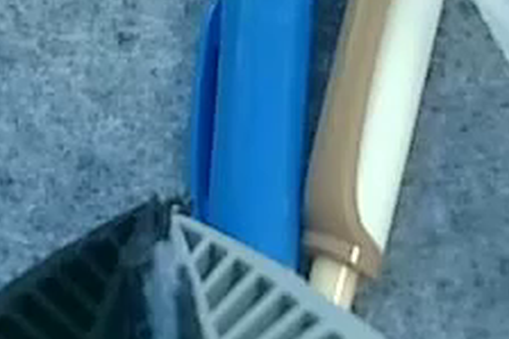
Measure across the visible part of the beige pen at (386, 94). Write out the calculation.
Real size ≈ 1.2 cm
Edges: (330, 81), (418, 102)
Apparent size = √((418 − 330)² + (102 − 81)²) = 90 px
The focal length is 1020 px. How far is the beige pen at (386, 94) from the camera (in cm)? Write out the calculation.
Distance = focal length × real size / apparent size = 1020 × 1.2 / 90 = 13.6 cm
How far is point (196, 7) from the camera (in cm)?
13.9
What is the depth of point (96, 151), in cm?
13.9
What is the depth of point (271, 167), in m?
0.13
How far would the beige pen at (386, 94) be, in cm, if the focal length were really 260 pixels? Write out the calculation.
Distance = focal length × real size / apparent size = 260 × 1.2 / 90 = 3.5 cm
